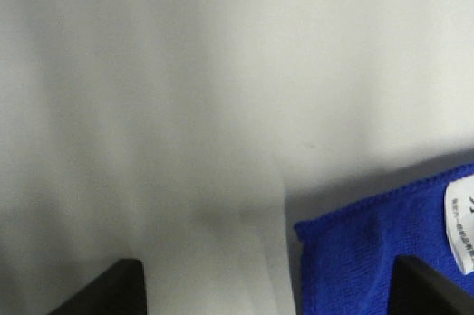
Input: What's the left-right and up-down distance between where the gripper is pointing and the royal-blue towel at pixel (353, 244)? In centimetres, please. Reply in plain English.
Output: Shift it 2.8 cm right and 0.1 cm up.
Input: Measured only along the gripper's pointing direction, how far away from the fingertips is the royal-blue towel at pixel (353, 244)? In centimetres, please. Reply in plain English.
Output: 2.2 cm in the pointing direction.
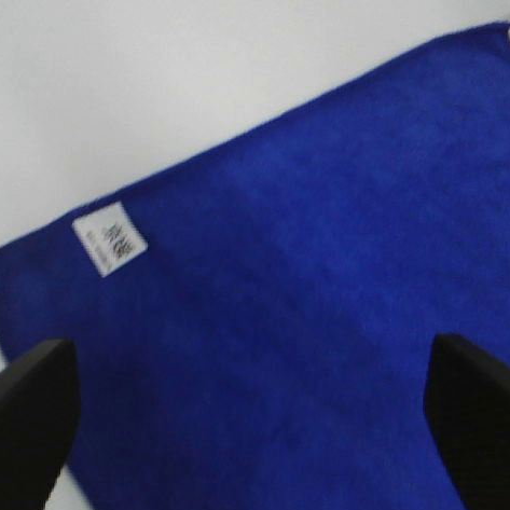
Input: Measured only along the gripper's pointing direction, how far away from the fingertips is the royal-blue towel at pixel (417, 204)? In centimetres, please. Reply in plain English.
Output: 17.4 cm in the pointing direction.
